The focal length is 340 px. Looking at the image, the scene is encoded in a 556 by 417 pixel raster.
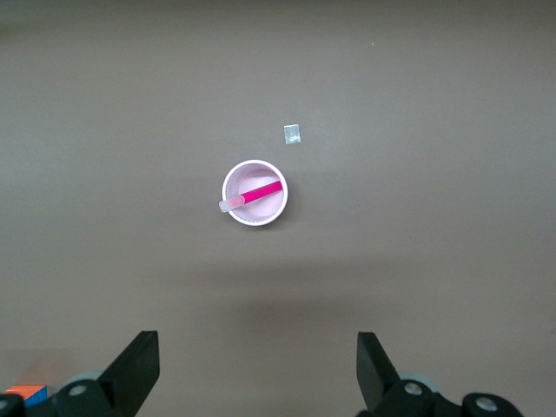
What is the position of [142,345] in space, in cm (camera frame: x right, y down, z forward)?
(-5.5, 5.3, 13.4)

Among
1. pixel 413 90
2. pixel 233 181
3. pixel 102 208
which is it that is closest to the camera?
pixel 233 181

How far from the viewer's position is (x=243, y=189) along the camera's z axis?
543 mm

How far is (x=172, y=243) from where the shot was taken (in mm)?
565

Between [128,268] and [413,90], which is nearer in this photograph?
[413,90]

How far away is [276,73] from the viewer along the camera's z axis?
538 mm

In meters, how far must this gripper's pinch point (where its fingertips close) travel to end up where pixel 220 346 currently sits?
0.450

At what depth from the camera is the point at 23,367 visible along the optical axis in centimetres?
59.3

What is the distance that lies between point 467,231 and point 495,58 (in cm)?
27.3

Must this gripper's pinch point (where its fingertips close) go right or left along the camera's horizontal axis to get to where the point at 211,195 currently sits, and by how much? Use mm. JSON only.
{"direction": "left", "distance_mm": 104}

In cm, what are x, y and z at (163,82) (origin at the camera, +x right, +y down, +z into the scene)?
(-19.1, -21.3, 54.7)

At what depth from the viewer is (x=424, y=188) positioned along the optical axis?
0.539 meters

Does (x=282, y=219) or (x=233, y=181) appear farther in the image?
(x=282, y=219)

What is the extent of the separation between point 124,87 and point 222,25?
190mm

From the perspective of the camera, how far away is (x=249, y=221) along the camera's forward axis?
0.470 meters

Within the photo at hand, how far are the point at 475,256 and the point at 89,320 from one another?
659 mm

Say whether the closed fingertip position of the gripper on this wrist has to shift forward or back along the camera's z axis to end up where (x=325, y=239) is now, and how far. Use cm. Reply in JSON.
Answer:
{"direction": "forward", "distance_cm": 38.8}

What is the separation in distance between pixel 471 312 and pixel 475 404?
0.533 metres

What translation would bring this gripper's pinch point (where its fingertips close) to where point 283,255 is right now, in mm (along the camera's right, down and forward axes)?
(15, 10, 393)

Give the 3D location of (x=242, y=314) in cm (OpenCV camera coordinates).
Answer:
(-6.4, 17.3, 56.7)

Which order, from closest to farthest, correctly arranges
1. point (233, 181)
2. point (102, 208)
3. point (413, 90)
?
point (233, 181) < point (413, 90) < point (102, 208)

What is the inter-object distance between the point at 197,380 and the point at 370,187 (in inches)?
17.33

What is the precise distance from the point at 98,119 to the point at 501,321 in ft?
2.442

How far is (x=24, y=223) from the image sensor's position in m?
0.574

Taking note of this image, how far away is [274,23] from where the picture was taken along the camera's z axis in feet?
1.748

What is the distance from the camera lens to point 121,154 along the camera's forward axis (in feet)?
1.831
